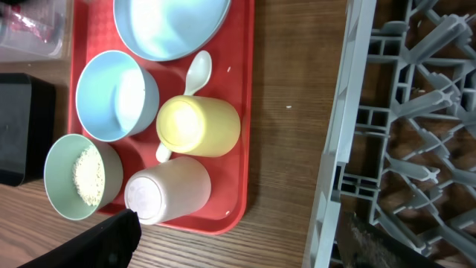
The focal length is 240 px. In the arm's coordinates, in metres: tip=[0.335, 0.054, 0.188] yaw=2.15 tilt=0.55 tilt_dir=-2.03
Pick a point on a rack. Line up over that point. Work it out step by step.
Rack: at (402, 112)
Going straight down, the gripper lands at: (286, 170)
Gap right in the image ≈ 0.109 m
Gap up in the image ≈ 0.061 m
Image right, in the arm's axes = (cos(yaw), sin(yaw)) = (cos(2.15), sin(2.15)) = (-0.547, 0.837)
Image up, in the arm's axes = (-sin(yaw), cos(yaw)) = (-0.837, -0.547)
Move = gap right * image right + gap up * image up = 0.109 * (-0.547, 0.837) + 0.061 * (-0.837, -0.547) = (-0.111, 0.058) m
New position = tip + move = (0.335, 0.054) + (-0.111, 0.058) = (0.224, 0.112) m
Distance to move = sqrt((-0.111)^2 + 0.058^2) = 0.125 m
Lined up before moving (within 0.02 m)? 0.125 >= 0.02, so no
